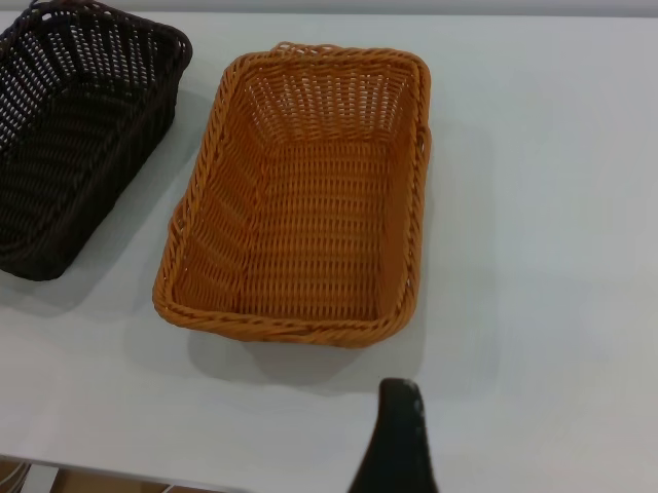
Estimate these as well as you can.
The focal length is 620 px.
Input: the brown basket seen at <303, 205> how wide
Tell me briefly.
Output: Edge to edge, the brown basket seen at <303, 205> spans 7 in.
